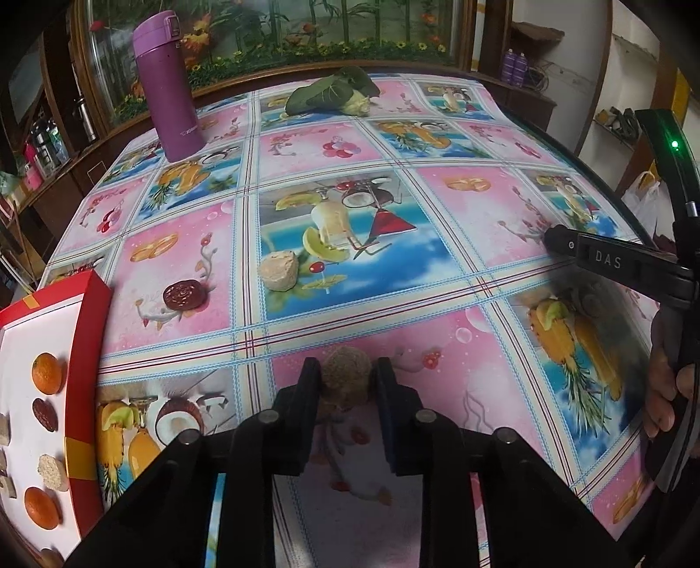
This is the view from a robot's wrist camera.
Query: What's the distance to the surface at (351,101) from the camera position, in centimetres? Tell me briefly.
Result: Seen from the camera, the surface at (351,101) lies at a depth of 30.8 centimetres.
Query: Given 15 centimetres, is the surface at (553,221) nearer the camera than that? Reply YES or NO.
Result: NO.
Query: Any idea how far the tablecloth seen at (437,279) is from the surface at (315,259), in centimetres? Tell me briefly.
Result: As the crow flies, the tablecloth seen at (437,279) to the surface at (315,259) is 7.8 centimetres.
